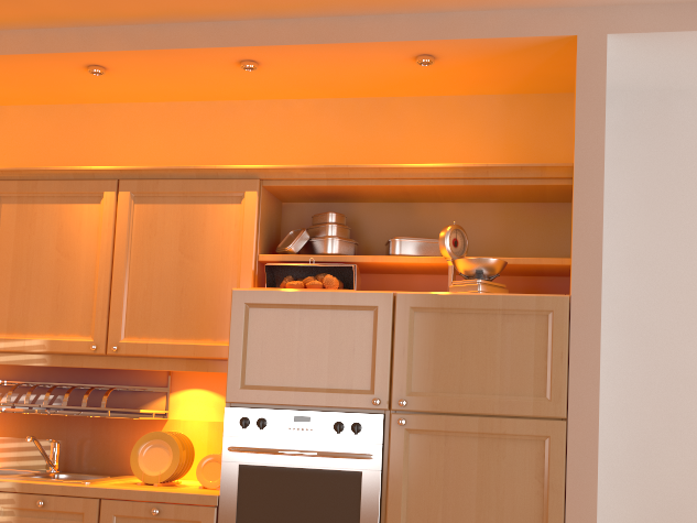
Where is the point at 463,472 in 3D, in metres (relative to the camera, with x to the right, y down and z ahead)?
(0.39, 0.71, 3.26)

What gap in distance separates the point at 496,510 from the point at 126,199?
1913 mm

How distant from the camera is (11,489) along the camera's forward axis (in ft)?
11.7

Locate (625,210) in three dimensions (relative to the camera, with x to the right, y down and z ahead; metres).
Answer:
(1.10, -0.20, 3.87)

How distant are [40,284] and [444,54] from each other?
6.10 ft

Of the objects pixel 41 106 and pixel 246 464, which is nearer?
pixel 246 464

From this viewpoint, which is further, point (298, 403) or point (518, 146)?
point (518, 146)

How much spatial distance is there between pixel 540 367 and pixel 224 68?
1718 millimetres

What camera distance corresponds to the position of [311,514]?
131 inches

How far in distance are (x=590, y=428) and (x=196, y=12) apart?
6.70 ft

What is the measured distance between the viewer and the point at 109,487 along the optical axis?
354 centimetres

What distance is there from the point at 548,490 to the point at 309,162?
175 centimetres

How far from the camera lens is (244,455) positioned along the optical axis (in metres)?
3.42

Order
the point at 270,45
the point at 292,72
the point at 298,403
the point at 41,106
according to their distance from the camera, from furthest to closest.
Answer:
the point at 41,106
the point at 292,72
the point at 270,45
the point at 298,403

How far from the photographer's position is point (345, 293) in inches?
135

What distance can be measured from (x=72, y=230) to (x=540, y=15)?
2.01 m

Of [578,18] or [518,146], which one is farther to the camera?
[518,146]

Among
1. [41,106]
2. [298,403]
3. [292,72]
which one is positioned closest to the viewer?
[298,403]

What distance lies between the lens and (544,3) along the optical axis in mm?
3417

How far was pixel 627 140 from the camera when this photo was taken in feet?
12.8

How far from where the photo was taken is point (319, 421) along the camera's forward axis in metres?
3.38

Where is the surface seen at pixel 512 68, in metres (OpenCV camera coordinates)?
(0.62, -0.73, 3.76)

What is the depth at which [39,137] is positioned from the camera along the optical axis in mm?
4471
